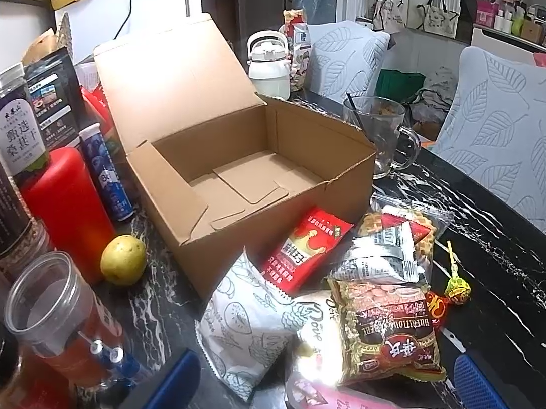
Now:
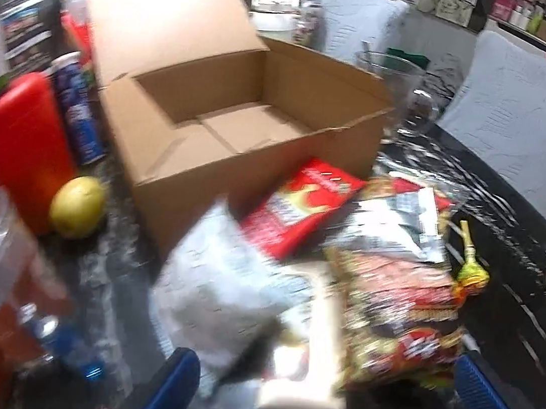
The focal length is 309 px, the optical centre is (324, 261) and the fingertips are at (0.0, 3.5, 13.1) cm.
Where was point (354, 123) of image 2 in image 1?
[342, 174]
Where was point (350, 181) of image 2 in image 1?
[341, 225]
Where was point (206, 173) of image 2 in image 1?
[229, 231]
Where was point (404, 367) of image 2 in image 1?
[391, 365]
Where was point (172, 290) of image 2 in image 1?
[212, 322]
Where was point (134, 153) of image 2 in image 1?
[170, 218]
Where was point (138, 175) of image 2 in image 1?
[175, 237]
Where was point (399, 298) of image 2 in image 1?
[382, 313]
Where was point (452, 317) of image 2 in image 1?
[426, 324]
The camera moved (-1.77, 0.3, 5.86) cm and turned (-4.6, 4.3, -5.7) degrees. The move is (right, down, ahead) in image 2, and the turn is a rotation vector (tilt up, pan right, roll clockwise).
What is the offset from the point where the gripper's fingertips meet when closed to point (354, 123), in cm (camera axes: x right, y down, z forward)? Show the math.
Same point in image 1: (342, 174)
Lens distortion: small
With the camera's turn undone = (342, 174) rotated by (4.6, -4.3, 5.7) degrees = (329, 148)
Disparity in x = 329 - 354 = -25 px
Pixels from centre = 329 - 324 = 5 px
Depth = (focal length · move right - pixels from centre · move ahead) / disparity = (309 · (-1.77) - 5 · 5.86) / (-25) = (-546.93 - 29.3) / (-25) = -576.23 / (-25) = 23.0 cm
Right of the camera ≈ 2.4 cm
Down from the camera ≈ -11.1 cm
Offset = (right, down, depth) - fingertips = (2.4, -11.1, 23.0) - (0.0, 3.5, 13.1) = (2.4, -14.6, 9.9) cm
Is that point where the fingertips would close? no
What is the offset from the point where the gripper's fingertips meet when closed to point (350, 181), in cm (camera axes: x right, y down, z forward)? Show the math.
Same point in image 1: (341, 225)
Lens distortion: small
With the camera's turn undone = (341, 225) rotated by (4.6, -4.3, 5.7) degrees = (323, 200)
Disparity in x = 323 - 350 = -27 px
Pixels from centre = 323 - 324 = -1 px
Depth = (focal length · move right - pixels from centre · move ahead) / disparity = (309 · (-1.77) - (-1) · 5.86) / (-27) = (-546.93 - (-5.86)) / (-27) = -541.07 / (-27) = 20.0 cm
Right of the camera = (x - centre x) · depth / focal length = (350 - 324) · 20.0 / 309 = 1.7 cm
Down from the camera = (y - centre y) · depth / focal length = (181 - 261) · 20.0 / 309 = -5.2 cm
Offset = (right, down, depth) - fingertips = (1.7, -5.2, 20.0) - (0.0, 3.5, 13.1) = (1.7, -8.7, 6.9) cm
Is that point where the fingertips would close? no
